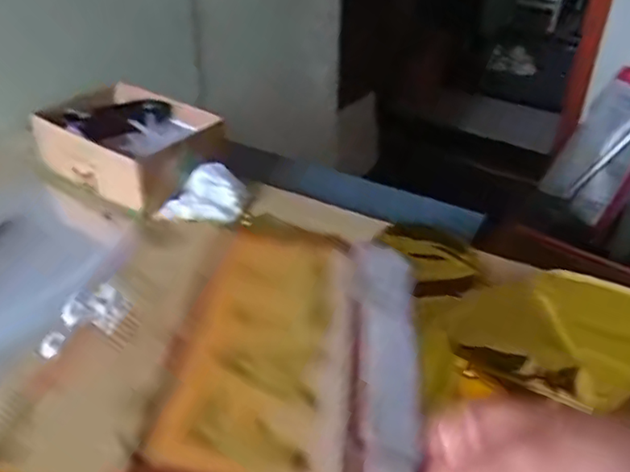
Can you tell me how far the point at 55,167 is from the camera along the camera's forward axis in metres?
0.684

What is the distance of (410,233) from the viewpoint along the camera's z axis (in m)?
0.611

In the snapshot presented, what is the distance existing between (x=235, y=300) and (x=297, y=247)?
0.069m

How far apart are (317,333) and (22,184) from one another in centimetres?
51.4

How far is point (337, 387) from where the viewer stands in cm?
27.3

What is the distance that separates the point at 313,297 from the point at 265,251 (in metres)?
0.050

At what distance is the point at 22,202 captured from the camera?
2.159 feet

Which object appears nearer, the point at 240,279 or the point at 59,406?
the point at 59,406

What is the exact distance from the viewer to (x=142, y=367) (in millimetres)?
264

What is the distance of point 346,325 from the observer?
1.007ft

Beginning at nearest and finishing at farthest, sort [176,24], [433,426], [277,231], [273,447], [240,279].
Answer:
[273,447]
[433,426]
[240,279]
[277,231]
[176,24]

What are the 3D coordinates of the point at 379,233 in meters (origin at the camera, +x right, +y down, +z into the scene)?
(0.064, -0.003, 0.612)

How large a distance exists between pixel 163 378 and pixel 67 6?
87.4cm

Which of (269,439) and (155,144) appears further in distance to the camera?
(155,144)

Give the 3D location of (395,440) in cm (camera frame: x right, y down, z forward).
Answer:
(3.3, 8.6, 25.5)

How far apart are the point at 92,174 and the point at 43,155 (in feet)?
0.272

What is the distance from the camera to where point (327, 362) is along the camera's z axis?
11.19 inches

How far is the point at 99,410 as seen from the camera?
24.1 centimetres

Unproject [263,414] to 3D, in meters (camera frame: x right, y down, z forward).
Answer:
(-0.021, 0.073, 0.250)

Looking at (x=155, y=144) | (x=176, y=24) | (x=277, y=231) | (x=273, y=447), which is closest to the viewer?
(x=273, y=447)

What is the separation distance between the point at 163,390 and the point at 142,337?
37mm

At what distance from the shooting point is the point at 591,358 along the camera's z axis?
460 millimetres

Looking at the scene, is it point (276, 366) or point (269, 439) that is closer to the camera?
point (269, 439)
